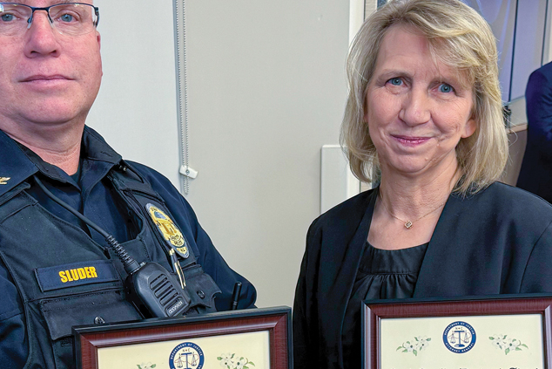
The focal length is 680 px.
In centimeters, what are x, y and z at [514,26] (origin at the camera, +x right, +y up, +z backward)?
(143, 94, -433)

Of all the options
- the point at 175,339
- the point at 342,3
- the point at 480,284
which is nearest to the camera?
the point at 175,339

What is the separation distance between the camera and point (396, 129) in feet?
3.90

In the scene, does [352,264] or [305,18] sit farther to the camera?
[305,18]

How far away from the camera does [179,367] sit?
0.89m

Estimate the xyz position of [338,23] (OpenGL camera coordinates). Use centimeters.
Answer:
(20, 53, -236)

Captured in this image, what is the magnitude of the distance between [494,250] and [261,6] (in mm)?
1587

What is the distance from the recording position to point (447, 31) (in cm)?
115

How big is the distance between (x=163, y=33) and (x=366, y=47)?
1.33 meters

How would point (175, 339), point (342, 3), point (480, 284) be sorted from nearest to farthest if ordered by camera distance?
point (175, 339), point (480, 284), point (342, 3)

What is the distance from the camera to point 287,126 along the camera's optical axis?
2.47 meters

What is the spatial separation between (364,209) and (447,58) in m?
0.31

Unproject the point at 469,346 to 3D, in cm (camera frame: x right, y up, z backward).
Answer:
(27, -23, -96)

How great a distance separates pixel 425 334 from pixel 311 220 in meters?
1.52

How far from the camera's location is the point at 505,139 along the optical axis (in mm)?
1232

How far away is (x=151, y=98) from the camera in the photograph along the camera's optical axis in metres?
2.38

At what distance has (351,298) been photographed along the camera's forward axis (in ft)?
3.85

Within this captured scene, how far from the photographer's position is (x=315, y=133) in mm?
2436

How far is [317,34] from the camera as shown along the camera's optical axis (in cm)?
240

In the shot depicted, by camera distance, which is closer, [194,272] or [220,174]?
[194,272]

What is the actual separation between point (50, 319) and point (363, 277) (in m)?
0.54

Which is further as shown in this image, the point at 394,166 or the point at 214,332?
the point at 394,166

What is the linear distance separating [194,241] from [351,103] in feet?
1.32
